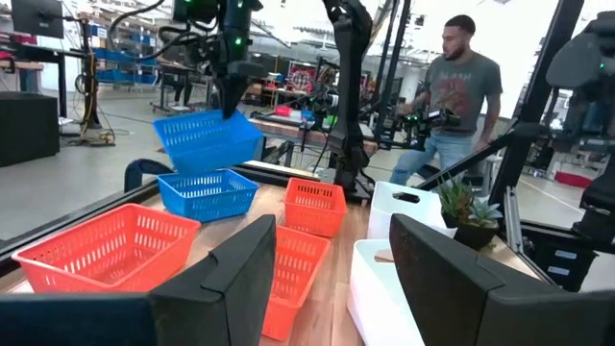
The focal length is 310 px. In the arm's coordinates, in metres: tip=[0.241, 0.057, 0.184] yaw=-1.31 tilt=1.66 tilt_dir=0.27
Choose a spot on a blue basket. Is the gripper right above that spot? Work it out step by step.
Blue basket: at (208, 196)
Going straight down, the gripper lands: below the image
Offset right in the image ~ -0.152 m
Offset up in the image ~ 0.381 m
Image right, in the arm's axes = (cos(yaw), sin(yaw)) = (cos(-1.31), sin(-1.31)) = (0.258, -0.966)
Image up, in the arm's axes = (-sin(yaw), cos(yaw)) = (0.966, 0.258)
Move = offset right * image right + offset up * image up = -0.152 * (0.258, -0.966) + 0.381 * (0.966, 0.258) = (0.329, 0.245) m
Target = tip + move = (0.241, 0.057) + (0.329, 0.245) = (0.570, 0.302) m
Length of the move = sqrt(0.329**2 + 0.245**2) = 0.410 m
Lined up (within 0.02 m)? 0.410 >= 0.02, so no
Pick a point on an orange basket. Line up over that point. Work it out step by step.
Orange basket: at (122, 251)
Going straight down, the gripper lands: below the image
Offset right in the image ~ -0.225 m
Offset up in the image ~ 0.267 m
Image right, in the arm's axes = (cos(yaw), sin(yaw)) = (cos(-1.31), sin(-1.31)) = (0.258, -0.966)
Image up, in the arm's axes = (-sin(yaw), cos(yaw)) = (0.966, 0.258)
Move = offset right * image right + offset up * image up = -0.225 * (0.258, -0.966) + 0.267 * (0.966, 0.258) = (0.200, 0.286) m
Target = tip + move = (0.241, 0.057) + (0.200, 0.286) = (0.441, 0.343) m
Length of the move = sqrt(0.200**2 + 0.286**2) = 0.349 m
Lined up before moving (within 0.02 m)? 0.349 >= 0.02, so no
